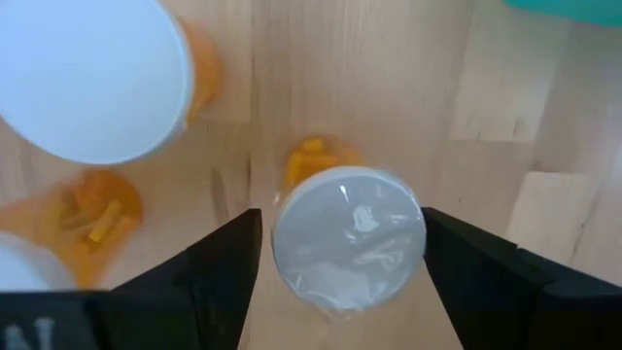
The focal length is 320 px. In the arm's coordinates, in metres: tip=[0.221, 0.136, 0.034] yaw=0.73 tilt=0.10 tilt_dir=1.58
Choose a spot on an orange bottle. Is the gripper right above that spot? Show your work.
Orange bottle: pixel (347, 238)
Spot straight below the gripper: (341, 228)
Offset right in the picture ≈ -0.001 m
Offset up in the picture ≈ 0.006 m (measured parallel to the ground, though from here the point appears below the landing spot)
Picture right, in the arm's axes = (cos(yaw), sin(yaw)) = (cos(0.73), sin(0.73)) = (0.745, 0.667)
Picture up, in the arm's axes = (-sin(yaw), cos(yaw)) = (-0.667, 0.745)
Move = offset right · picture right + offset up · picture up = -0.001 · (0.745, 0.667) + 0.006 · (-0.667, 0.745) = (-0.005, 0.004) m
Target = tip + move = (0.221, 0.136) + (-0.005, 0.004) = (0.216, 0.140) m
Distance to move = √((-0.005)² + 0.004²) = 0.006 m
Lined up (within 0.02 m)? 0.006 < 0.02, so yes
